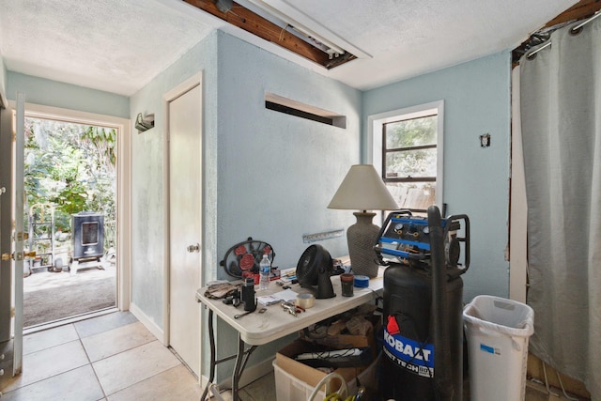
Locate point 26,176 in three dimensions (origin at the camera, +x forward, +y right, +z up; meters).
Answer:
(4.92, -4.92, 0.44)

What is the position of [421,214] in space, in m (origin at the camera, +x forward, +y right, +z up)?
(2.74, 1.21, -0.14)

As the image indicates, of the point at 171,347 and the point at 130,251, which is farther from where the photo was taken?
the point at 130,251

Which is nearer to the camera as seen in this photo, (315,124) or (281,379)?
(281,379)

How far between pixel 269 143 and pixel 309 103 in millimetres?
614

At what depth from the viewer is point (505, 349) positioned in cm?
151

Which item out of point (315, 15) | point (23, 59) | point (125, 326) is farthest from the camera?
point (125, 326)

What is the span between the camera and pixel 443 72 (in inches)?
96.3

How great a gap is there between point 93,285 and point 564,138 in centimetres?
562

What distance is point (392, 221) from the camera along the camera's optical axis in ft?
5.73

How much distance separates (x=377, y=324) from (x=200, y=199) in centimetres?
151

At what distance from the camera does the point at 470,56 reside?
7.33ft

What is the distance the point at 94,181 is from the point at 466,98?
6846 mm

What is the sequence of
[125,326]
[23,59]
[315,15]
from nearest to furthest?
1. [315,15]
2. [23,59]
3. [125,326]

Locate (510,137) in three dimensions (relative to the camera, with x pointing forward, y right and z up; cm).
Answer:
(208, 159, 48)

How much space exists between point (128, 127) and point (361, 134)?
2.67 meters

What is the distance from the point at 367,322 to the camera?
1734mm

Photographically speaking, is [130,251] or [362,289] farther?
[130,251]

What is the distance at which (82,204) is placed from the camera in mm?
5691

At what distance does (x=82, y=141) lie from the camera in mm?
5887

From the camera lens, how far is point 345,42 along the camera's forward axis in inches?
79.7

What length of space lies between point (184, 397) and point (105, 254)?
5.01 m

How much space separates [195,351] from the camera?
6.86 feet
